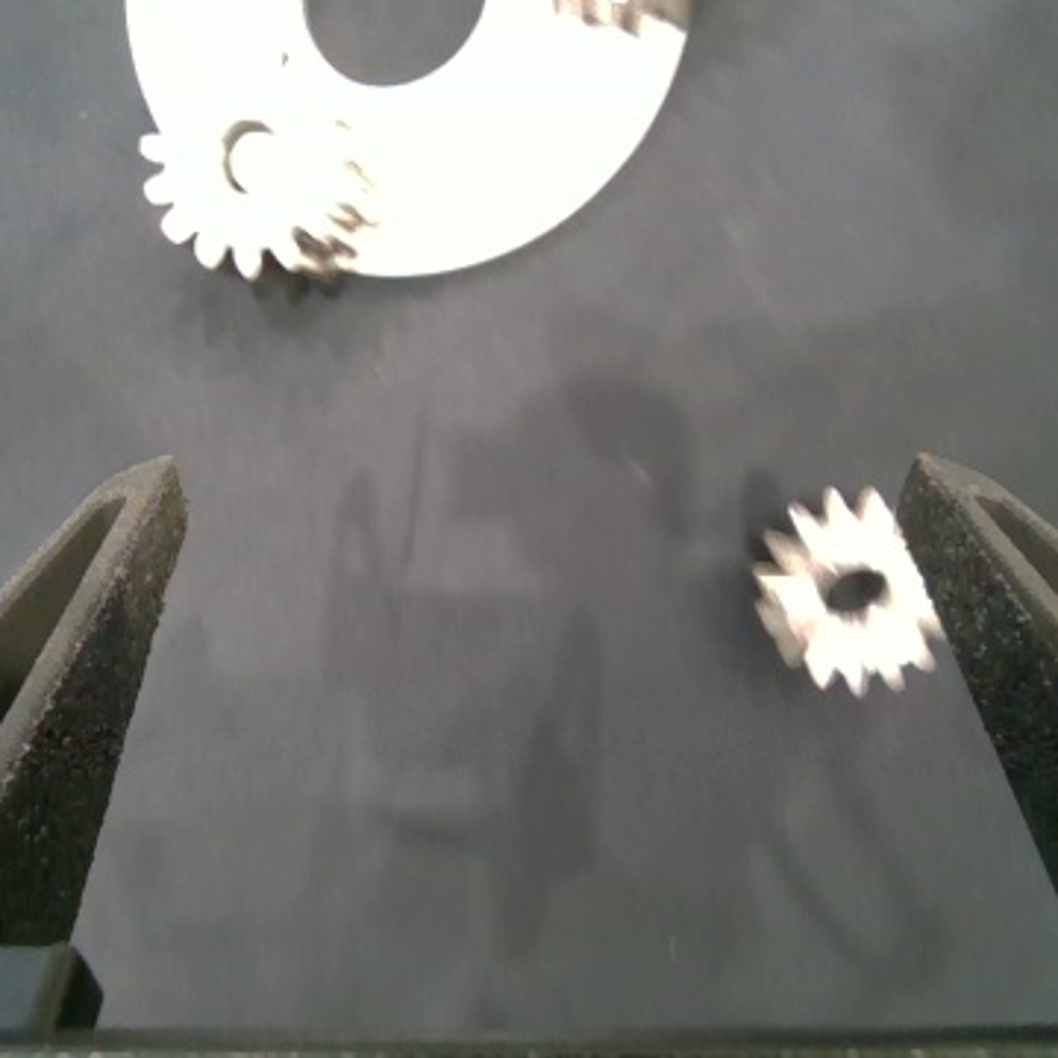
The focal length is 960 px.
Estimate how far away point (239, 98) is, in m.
0.238
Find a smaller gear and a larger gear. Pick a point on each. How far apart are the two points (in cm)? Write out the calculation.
Smaller gear: pixel (847, 592), depth ≈ 20.9 cm
Larger gear: pixel (251, 201), depth ≈ 23.8 cm
Gap across the image ≈ 16.7 cm
Depth gap = 23.8 - 20.9 = 2.9 cm
Straight-line distance = sqrt(gap across the image^2 + depth gap^2) = sqrt(16.7^2 + 2.9^2) = 16.9 cm
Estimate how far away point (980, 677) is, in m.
0.107
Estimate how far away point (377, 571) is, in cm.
24.9
